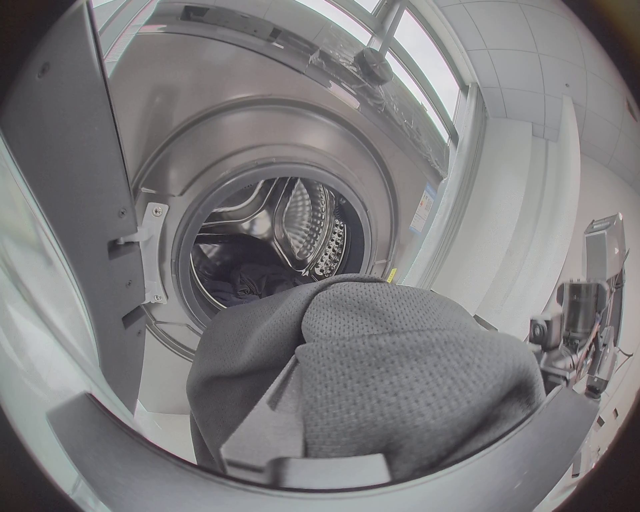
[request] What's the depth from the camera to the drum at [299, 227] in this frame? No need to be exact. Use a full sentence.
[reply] From the lens, the drum at [299, 227] is about 55 cm away.
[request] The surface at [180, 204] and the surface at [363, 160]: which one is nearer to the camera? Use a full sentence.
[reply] Of the surface at [180, 204] and the surface at [363, 160], the camera is closer to the surface at [180, 204].
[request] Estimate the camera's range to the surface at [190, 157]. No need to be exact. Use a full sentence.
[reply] The range from the camera to the surface at [190, 157] is 13 cm.
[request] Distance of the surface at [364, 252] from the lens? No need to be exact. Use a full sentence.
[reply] The camera depth at the surface at [364, 252] is 31 cm.
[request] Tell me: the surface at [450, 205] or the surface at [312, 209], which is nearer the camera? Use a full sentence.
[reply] Looking at the surface at [450, 205] and the surface at [312, 209], the camera sits closer to the surface at [312, 209].
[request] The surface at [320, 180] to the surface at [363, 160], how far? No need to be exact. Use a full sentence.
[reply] Measured point to point, the surface at [320, 180] and the surface at [363, 160] are 8 cm apart.
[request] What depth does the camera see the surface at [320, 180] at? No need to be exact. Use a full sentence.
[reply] The surface at [320, 180] sits 21 cm from the camera.
